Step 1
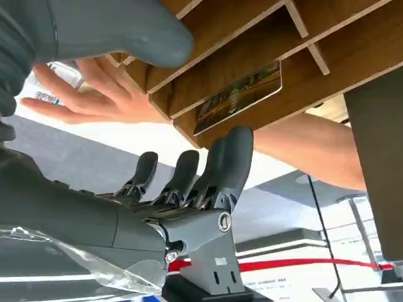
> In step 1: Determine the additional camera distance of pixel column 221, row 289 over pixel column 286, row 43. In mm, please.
roughly 737 mm
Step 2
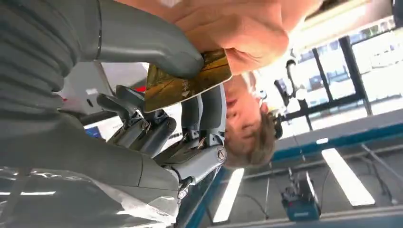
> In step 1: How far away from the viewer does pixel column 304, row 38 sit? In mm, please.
roughly 117 mm
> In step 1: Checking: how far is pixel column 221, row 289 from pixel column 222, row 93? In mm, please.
roughly 860 mm
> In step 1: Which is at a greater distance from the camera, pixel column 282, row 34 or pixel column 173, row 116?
pixel column 173, row 116
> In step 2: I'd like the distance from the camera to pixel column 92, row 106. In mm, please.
roughly 900 mm
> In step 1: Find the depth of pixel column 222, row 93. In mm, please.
roughly 144 mm
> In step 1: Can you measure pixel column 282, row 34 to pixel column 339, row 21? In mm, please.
roughly 26 mm
